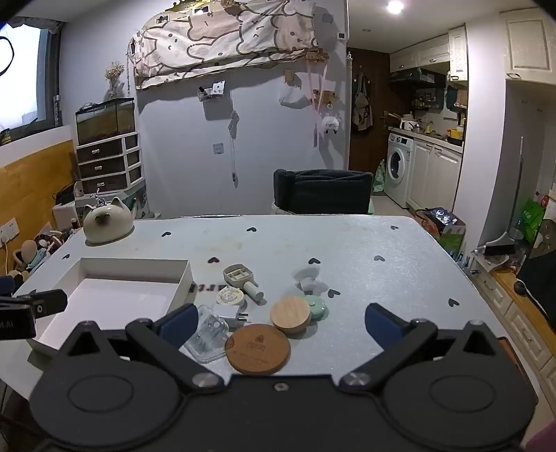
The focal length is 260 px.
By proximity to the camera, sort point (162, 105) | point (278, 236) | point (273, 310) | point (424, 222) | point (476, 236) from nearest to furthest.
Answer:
1. point (273, 310)
2. point (278, 236)
3. point (162, 105)
4. point (476, 236)
5. point (424, 222)

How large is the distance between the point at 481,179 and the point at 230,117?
1676 millimetres

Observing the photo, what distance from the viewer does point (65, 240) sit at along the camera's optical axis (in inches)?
39.32

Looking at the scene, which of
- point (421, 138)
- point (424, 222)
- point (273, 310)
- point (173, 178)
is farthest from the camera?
point (421, 138)

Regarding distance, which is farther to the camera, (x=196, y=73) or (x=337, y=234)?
(x=196, y=73)

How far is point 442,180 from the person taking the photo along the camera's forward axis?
6.258 ft

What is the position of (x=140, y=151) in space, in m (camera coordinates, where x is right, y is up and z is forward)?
(-0.812, 0.508, 1.239)

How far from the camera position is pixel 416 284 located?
1.613 feet

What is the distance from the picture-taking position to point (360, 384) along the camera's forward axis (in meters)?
0.053

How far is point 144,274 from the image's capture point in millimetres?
510

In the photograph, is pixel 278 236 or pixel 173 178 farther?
pixel 173 178

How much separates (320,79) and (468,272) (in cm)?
162.4

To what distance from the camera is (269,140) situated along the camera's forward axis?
1.252 meters

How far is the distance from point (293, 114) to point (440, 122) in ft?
7.485

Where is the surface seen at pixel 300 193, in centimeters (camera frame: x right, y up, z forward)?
(5.7, 17.3, 91.9)

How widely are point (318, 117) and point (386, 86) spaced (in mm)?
2450

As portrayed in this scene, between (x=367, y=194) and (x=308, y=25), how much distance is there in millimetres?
864

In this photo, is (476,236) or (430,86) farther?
(430,86)

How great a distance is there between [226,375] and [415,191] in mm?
2652

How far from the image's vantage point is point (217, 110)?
3.840 feet

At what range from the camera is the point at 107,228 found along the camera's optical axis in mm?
646

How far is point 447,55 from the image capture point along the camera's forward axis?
1.501 metres

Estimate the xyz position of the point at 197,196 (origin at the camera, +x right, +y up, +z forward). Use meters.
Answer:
(-0.487, 0.253, 1.388)
